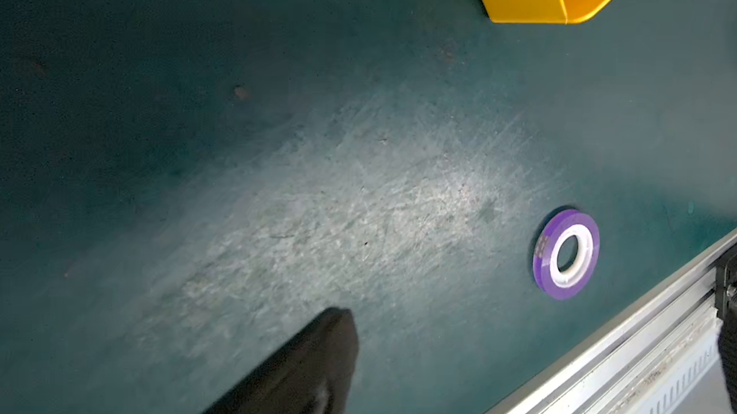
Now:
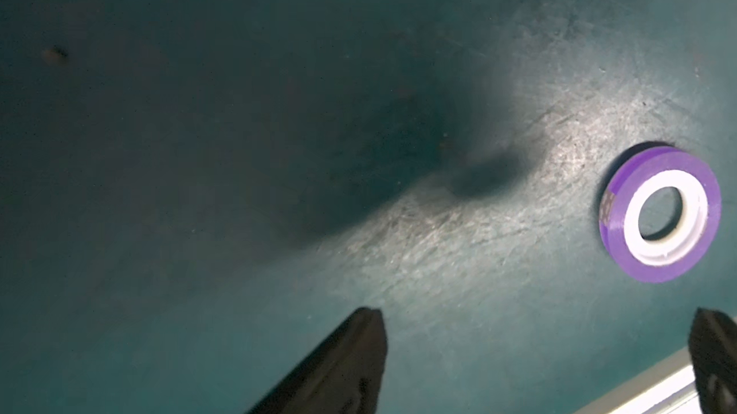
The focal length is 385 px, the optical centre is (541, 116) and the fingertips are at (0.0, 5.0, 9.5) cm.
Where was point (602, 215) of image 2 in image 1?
[537, 251]
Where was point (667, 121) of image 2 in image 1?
[576, 194]
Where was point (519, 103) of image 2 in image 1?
[504, 172]
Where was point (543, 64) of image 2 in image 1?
[521, 150]
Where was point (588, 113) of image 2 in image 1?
[537, 184]
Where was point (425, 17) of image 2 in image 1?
[469, 109]
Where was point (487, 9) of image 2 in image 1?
[502, 111]
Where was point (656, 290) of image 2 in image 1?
[556, 308]
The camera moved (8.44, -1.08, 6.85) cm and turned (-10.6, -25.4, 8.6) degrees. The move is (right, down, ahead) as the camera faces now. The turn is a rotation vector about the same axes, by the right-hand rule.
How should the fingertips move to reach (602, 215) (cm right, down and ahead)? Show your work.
Match in image 1: (537, 251)
Lens distortion: small
With the camera's turn undone = (537, 251) rotated by (10.6, 25.4, -8.6) degrees = (732, 170)
Shift in x = 732 − 602 = 130 px
Pixels from centre = 732 − 541 = 191 px
Depth = (focal length × move right − pixels from centre × move ahead) / shift = (385 × 8.44 − 191 × 6.85) / 130 = (3249.4 − 1308.35) / 130 = 1941.05 / 130 = 14.9 cm
Right of the camera ≈ 2.3 cm
Down from the camera ≈ 3.6 cm
From the fingertips = (right, down, depth) − fingertips = (2.3, 3.6, 14.9) − (0.0, 5.0, 9.5) = (2.3, -1.4, 5.4) cm
Between the fingers? no
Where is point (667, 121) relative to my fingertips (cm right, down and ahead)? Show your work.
Match in image 1: (576, 194)
Lens distortion: small
With the camera's turn undone = (576, 194) rotated by (10.6, 25.4, -8.6) degrees = (774, 106)
Shift in x = 774 − 667 = 107 px
Pixels from centre = 774 − 541 = 233 px
Depth = (focal length × move right − pixels from centre × move ahead) / shift = (385 × 8.44 − 233 × 6.85) / 107 = (3249.4 − 1596.05) / 107 = 1653.35 / 107 = 15.5 cm
Right of the camera = (x − centre x) × depth / focal length = (667 − 541) × 15.5 / 385 = 5.1 cm
Down from the camera = (y − centre y) × depth / focal length = (121 − 116) × 15.5 / 385 = 0.2 cm
From the fingertips = (right, down, depth) − fingertips = (5.1, 0.2, 15.5) − (0.0, 5.0, 9.5) = (5.1, -4.8, 6.0) cm
Between the fingers? no
